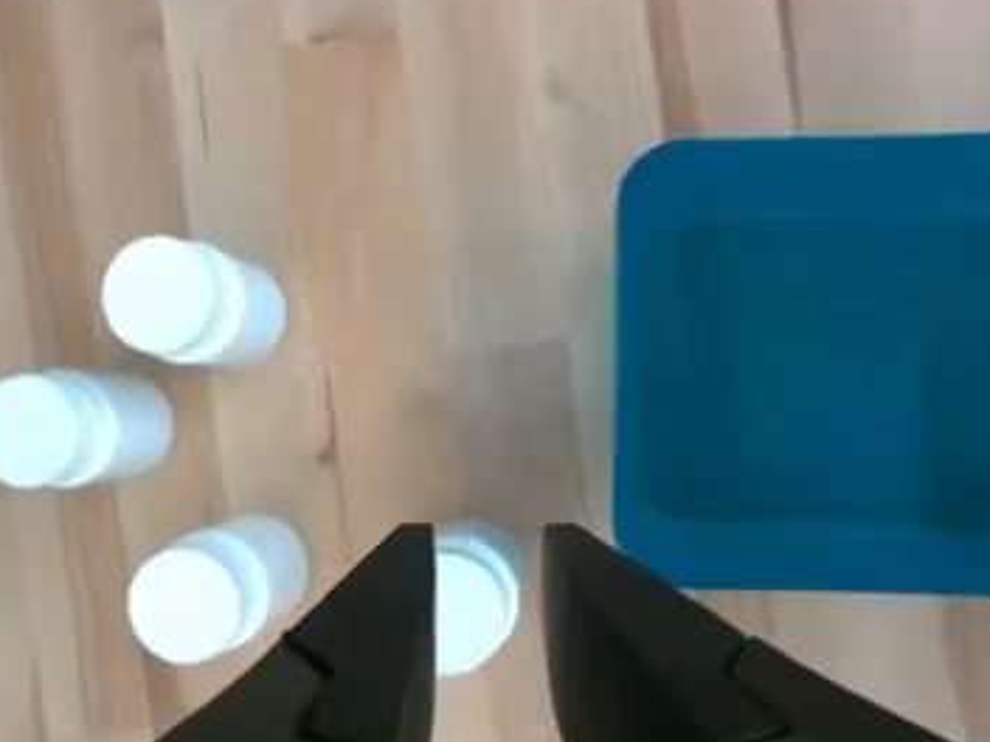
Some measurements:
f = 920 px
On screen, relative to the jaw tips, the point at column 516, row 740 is lower.
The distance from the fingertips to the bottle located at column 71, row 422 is 8.2 in.
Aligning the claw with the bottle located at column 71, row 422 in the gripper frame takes 4.6 in to the left and 1.8 in down.
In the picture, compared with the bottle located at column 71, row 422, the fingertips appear lower.
